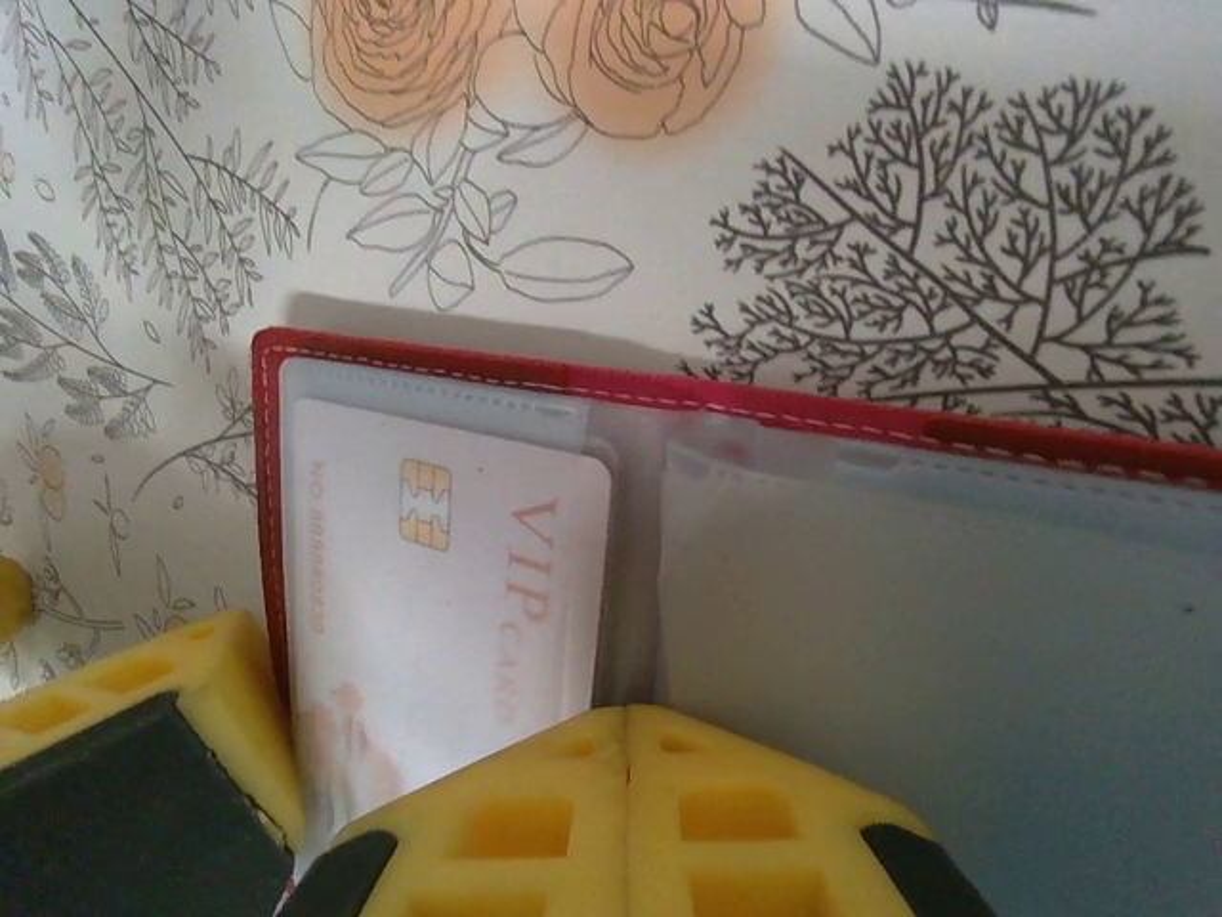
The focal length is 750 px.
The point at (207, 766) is three centimetres above the table.
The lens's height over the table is eight centimetres.
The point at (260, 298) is zero centimetres above the table.
